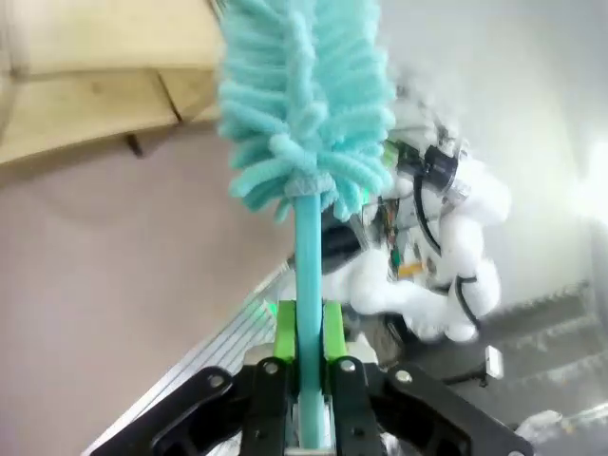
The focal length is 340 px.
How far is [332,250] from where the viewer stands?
2.566 meters

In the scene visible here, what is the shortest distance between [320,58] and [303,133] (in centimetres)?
3.2

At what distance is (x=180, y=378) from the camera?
643mm

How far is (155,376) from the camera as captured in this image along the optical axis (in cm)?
59.3

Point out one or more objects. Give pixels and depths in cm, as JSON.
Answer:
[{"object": "duster", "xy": [304, 104], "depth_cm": 11.2}]

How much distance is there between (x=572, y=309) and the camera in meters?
2.962

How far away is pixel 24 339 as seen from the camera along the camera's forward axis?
39.9 cm

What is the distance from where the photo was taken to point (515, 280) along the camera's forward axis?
136.90 inches

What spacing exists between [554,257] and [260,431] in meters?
4.216

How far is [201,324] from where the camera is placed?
2.426ft

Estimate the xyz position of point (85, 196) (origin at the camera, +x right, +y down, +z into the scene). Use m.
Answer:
(-0.425, -0.072, 0.576)

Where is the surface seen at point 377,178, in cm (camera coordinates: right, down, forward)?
(2.7, -2.0, 12.5)

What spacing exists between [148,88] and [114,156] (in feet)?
0.567

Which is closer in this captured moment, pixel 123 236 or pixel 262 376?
pixel 262 376

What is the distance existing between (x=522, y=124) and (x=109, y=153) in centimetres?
352.7

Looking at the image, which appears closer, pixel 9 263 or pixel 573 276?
pixel 9 263

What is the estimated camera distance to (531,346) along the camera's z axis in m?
2.896

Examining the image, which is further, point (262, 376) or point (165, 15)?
point (165, 15)
